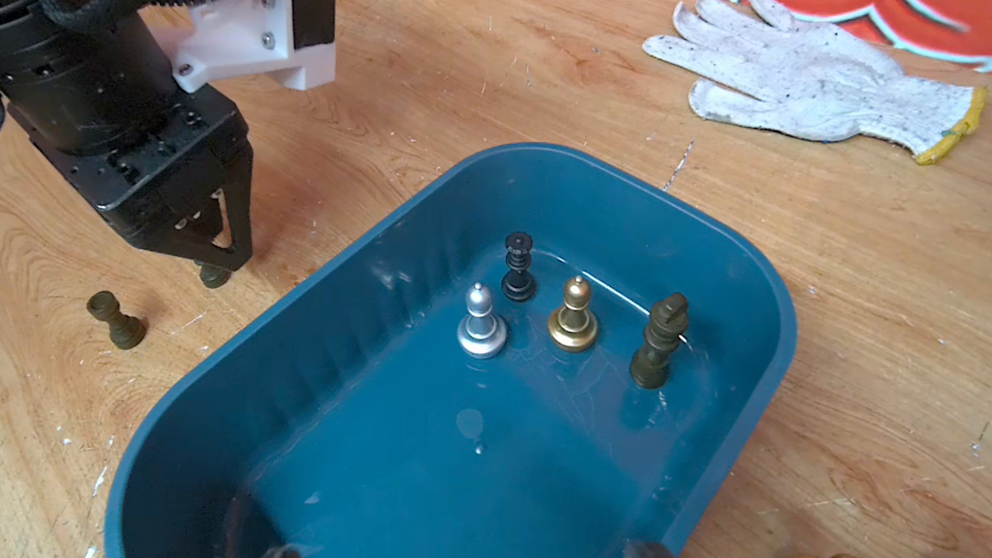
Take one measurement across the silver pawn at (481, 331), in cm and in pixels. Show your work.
Actual size ≈ 3.5 cm
Opposite edges: (465, 294), (493, 356)
Size in pixels = √((493 − 465)² + (356 − 294)²) = 68 px
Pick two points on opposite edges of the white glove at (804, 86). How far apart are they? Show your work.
Actual size ≈ 19.9 cm
Opposite edges: (680, 34), (950, 148)
Size in pixels = √((950 − 680)² + (148 − 34)²) = 293 px
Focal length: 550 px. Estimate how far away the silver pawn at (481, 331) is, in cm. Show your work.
Distance from the camera = focal length × actual size ÷ size in pixels = 550 × 3.5 ÷ 68 = 28.3 cm
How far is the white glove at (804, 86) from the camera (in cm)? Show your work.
Distance from the camera = focal length × actual size ÷ size in pixels = 550 × 19.9 ÷ 293 = 37.4 cm
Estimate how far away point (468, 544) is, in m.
0.23
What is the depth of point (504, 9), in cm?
51.9
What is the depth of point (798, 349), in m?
0.27
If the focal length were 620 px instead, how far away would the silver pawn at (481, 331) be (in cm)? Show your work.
Distance from the camera = focal length × actual size ÷ size in pixels = 620 × 3.5 ÷ 68 = 31.9 cm
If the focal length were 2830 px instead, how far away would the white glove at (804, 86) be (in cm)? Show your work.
Distance from the camera = focal length × actual size ÷ size in pixels = 2830 × 19.9 ÷ 293 = 192.2 cm
